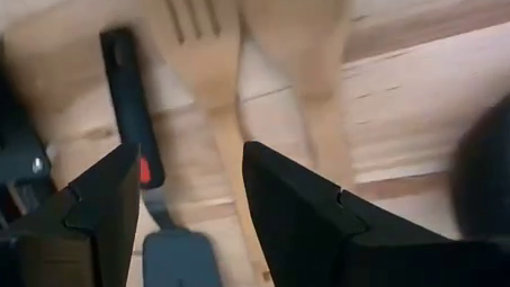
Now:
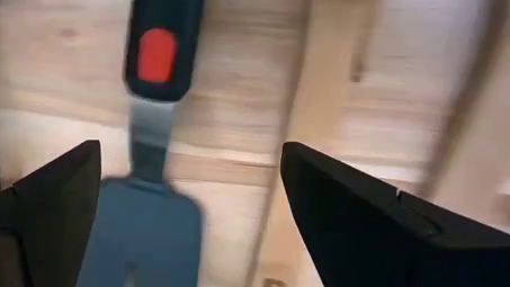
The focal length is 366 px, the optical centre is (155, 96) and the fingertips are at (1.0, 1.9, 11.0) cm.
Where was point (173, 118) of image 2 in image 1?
[164, 194]
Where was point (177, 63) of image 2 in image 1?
[151, 169]
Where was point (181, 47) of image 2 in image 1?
[147, 163]
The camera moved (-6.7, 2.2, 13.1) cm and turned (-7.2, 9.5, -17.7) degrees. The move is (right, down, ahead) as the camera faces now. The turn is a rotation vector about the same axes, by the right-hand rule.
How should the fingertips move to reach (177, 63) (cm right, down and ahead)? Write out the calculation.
Match in image 1: (151, 169)
Lens distortion: small
Without the rotation = (151, 169) rotated by (7.2, -9.5, 17.7) degrees = (76, 110)
Disparity in x = 76 − 177 = -101 px
Pixels from centre = 76 − 155 = -79 px
Depth = (focal length × move right − pixels from centre × move ahead) / disparity = (366 × (-6.7) − (-79) × 13.1) / (-101) = (-2452.2 − (-1034.9)) / (-101) = -1417.3 / (-101) = 14.0 cm
Right of the camera = (x − centre x) × depth / focal length = (177 − 155) × 14.0 / 366 = 0.8 cm
Down from the camera = (y − centre y) × depth / focal length = (63 − 96) × 14.0 / 366 = -1.3 cm
From the fingertips = (right, down, depth) − fingertips = (0.8, -1.3, 14.0) − (1.0, 1.9, 11.0) = (-0.2, -3.2, 3.0) cm
Is that point where the fingertips would close? no
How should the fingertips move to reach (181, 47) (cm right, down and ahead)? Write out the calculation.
Match in image 1: (147, 163)
Lens distortion: small
Without the rotation = (147, 163) rotated by (7.2, -9.5, 17.7) degrees = (74, 103)
Disparity in x = 74 − 181 = -107 px
Pixels from centre = 74 − 155 = -81 px
Depth = (focal length × move right − pixels from centre × move ahead) / disparity = (366 × (-6.7) − (-81) × 13.1) / (-107) = (-2452.2 − (-1061.1)) / (-107) = -1391.1 / (-107) = 13.0 cm
Right of the camera = (x − centre x) × depth / focal length = (181 − 155) × 13.0 / 366 = 0.9 cm
Down from the camera = (y − centre y) × depth / focal length = (47 − 96) × 13.0 / 366 = -1.7 cm
From the fingertips = (right, down, depth) − fingertips = (0.9, -1.7, 13.0) − (1.0, 1.9, 11.0) = (-0.1, -3.6, 2.0) cm
Is that point where the fingertips would close? no
